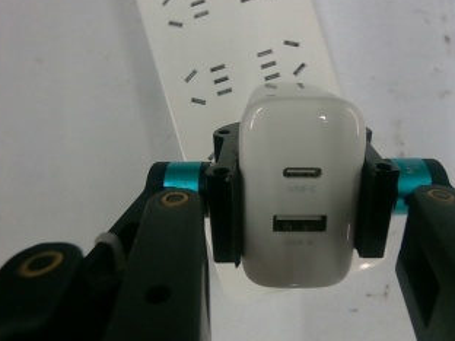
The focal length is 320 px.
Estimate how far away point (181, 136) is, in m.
0.16
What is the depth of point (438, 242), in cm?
6.3
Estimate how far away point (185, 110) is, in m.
0.16
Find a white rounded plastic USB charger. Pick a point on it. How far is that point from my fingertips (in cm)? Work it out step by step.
Where the fingertips would meet: at (288, 184), depth ≈ 11.2 cm
White rounded plastic USB charger: at (299, 182), depth ≈ 9.0 cm
Forward = object depth − fingertip depth = 9.0 − 11.2 = -2.2 cm
Right of the fingertips ≈ 0.1 cm
Down from the fingertips ≈ -0.2 cm
Straight-line distance = √(forward² + right² + down²) = √((-2.2)² + 0.1² + (-0.2)²) = 2.2 cm
